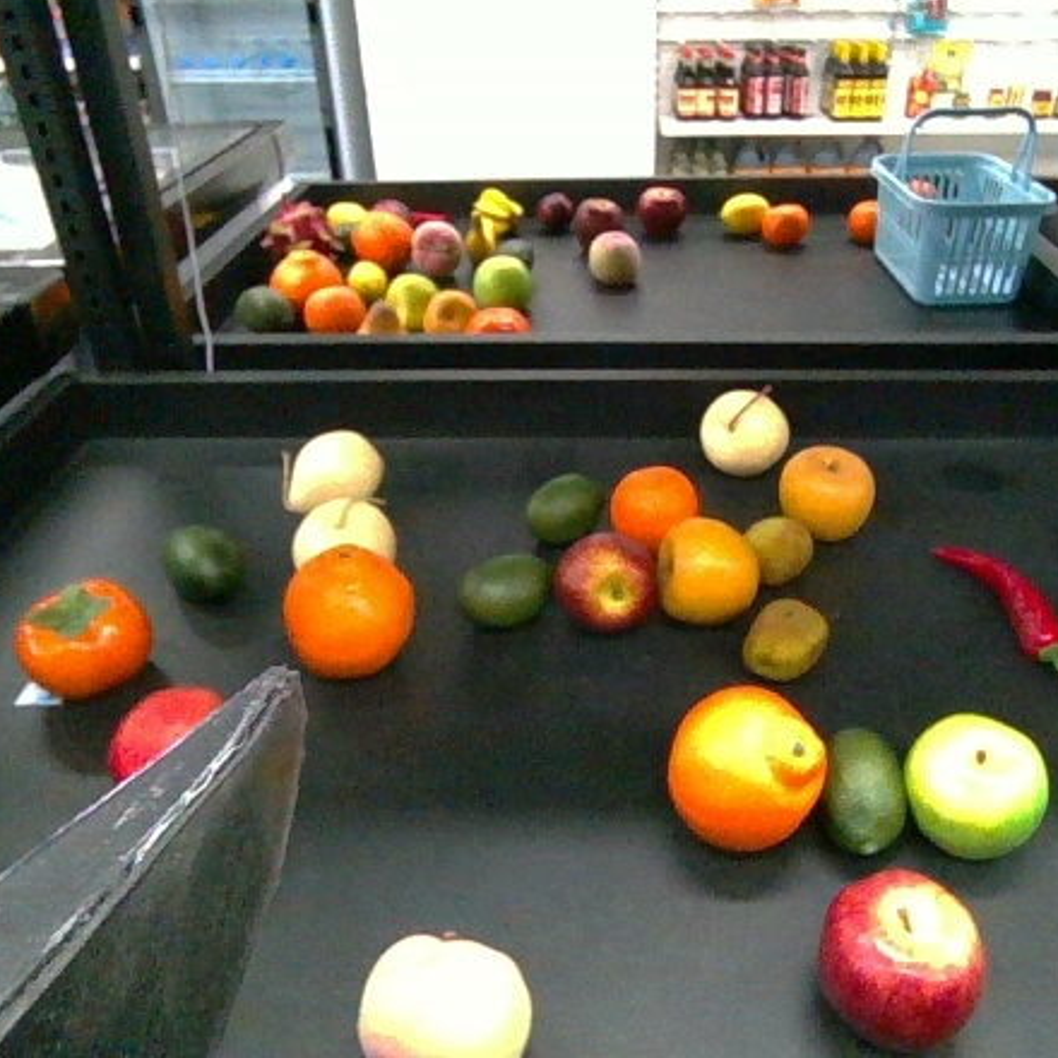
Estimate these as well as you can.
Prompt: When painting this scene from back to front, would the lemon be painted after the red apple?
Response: no

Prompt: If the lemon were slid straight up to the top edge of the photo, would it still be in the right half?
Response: yes

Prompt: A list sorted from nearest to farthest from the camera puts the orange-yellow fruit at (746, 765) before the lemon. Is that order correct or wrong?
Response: correct

